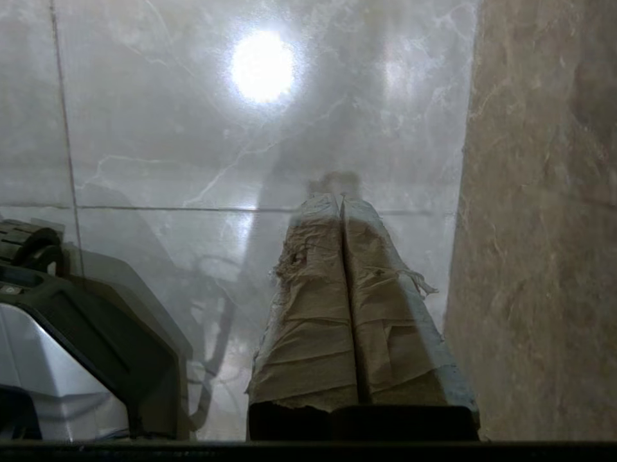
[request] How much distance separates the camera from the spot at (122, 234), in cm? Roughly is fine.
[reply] 60
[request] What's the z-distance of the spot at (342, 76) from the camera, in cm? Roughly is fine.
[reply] 56
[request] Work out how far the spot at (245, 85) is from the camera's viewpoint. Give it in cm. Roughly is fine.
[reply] 55
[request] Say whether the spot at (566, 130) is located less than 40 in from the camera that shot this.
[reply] yep
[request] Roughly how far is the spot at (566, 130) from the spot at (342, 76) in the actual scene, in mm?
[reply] 290
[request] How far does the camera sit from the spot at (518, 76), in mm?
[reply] 447
